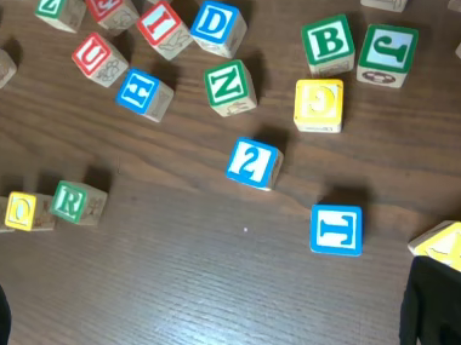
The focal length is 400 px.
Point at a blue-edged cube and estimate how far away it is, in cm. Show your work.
Location: (336, 219)
Endpoints: (311, 230), (362, 230)
Apparent span = 362 - 311 = 51 px
Actual span ≈ 3.0 cm
Distance from the camera = focal length * actual span / apparent span = 400 * 3.0 / 51 = 23.5 cm
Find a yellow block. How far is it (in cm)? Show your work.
Location: (21, 208)
Endpoints: (17, 227), (24, 194)
Apparent span = sqrt((24 - 17)^2 + (227 - 194)^2) = 34 px
Actual span ≈ 2.9 cm
Distance from the camera = focal length * actual span / apparent span = 400 * 2.9 / 34 = 34.1 cm
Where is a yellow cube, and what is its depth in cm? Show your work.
Location: (320, 92)
Endpoints: (318, 80), (318, 131)
Apparent span = 131 - 80 = 51 px
Actual span ≈ 3.4 cm
Distance from the camera = focal length * actual span / apparent span = 400 * 3.4 / 51 = 26.7 cm
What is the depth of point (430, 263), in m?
0.088
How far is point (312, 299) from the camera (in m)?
0.273
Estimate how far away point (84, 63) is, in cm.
33.1
